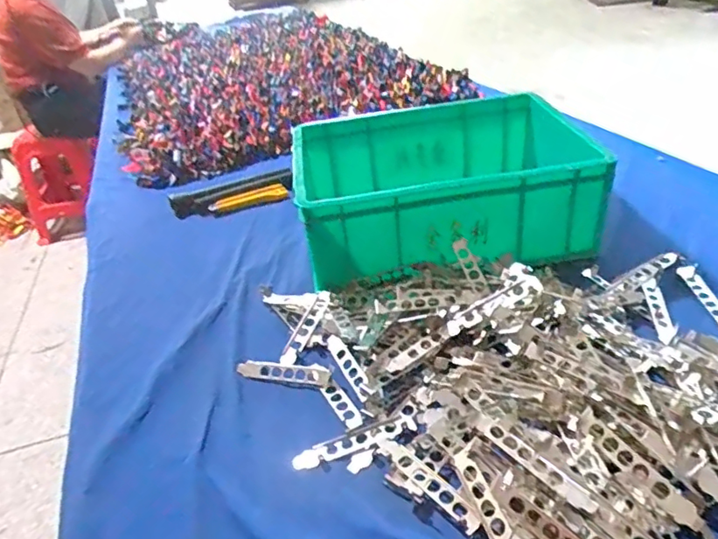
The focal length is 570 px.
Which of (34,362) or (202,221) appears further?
(34,362)

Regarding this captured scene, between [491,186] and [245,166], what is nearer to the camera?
[491,186]

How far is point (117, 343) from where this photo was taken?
72.7cm

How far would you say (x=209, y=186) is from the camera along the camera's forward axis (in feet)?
3.750

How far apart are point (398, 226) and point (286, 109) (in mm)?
819

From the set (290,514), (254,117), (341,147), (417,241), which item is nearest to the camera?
(290,514)

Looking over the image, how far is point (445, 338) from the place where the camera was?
2.083 ft

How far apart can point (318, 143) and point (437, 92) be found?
23.19 inches

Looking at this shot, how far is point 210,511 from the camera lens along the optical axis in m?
0.514

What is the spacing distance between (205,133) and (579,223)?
929mm

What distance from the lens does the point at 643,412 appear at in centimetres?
50.8

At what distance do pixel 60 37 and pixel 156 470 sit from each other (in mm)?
2217

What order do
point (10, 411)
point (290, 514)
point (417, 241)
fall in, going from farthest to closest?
point (10, 411), point (417, 241), point (290, 514)

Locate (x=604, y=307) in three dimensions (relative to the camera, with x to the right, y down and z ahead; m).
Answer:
(0.284, 0.044, 0.655)

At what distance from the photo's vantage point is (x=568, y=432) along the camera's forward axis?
51.6cm

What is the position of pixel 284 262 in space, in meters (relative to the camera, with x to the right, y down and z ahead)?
(-0.115, -0.012, 0.874)

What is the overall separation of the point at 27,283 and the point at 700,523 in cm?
243.9

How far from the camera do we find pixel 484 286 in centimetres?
68.0

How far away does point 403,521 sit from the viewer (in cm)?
47.9

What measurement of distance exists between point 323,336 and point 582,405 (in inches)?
12.19

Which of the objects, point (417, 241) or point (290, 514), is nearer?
point (290, 514)

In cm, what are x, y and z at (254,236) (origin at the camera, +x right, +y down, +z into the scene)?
(-17.6, -5.5, 94.9)

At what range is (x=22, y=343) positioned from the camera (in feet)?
6.549
